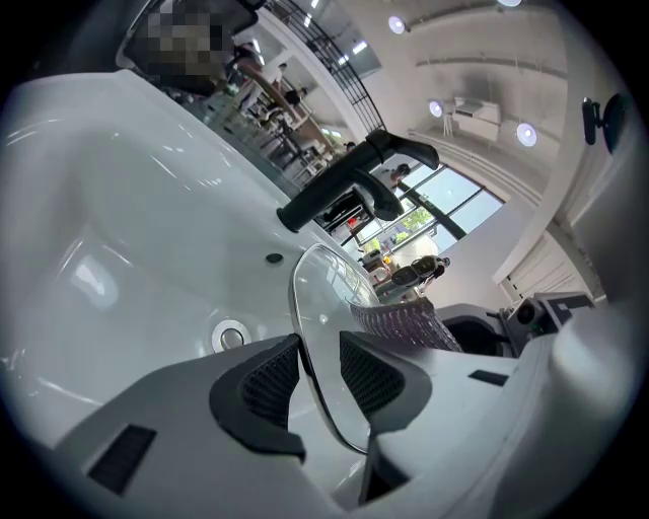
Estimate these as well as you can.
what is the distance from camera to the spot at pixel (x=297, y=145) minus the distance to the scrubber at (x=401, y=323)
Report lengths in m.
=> approximately 2.22 metres
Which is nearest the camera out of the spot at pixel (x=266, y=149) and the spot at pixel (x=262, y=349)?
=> the spot at pixel (x=262, y=349)
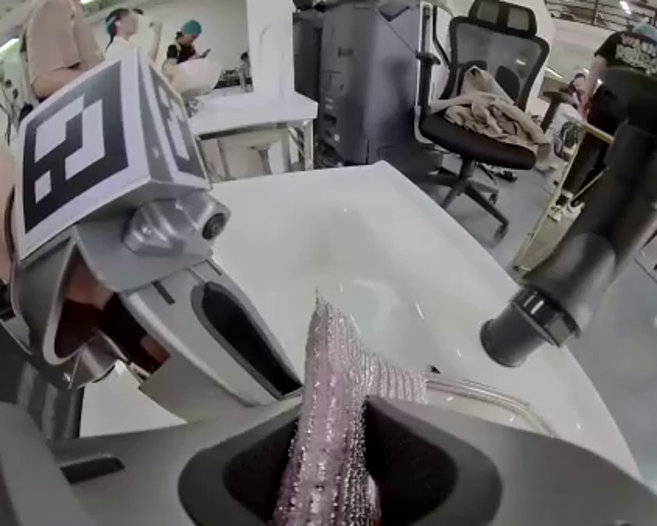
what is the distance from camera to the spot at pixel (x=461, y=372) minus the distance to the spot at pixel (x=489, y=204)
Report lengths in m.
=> approximately -0.92 metres
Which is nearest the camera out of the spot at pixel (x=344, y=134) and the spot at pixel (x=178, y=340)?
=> the spot at pixel (x=178, y=340)
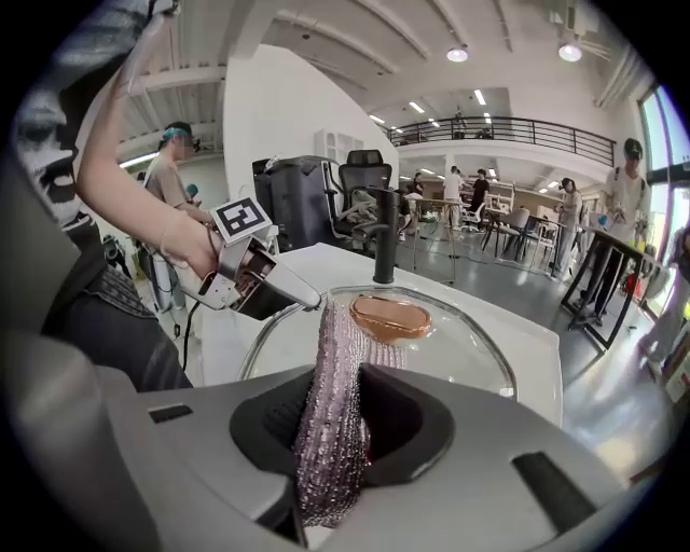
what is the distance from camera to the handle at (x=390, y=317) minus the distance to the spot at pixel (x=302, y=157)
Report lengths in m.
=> approximately -1.04 metres
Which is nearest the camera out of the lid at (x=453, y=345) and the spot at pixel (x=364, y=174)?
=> the lid at (x=453, y=345)
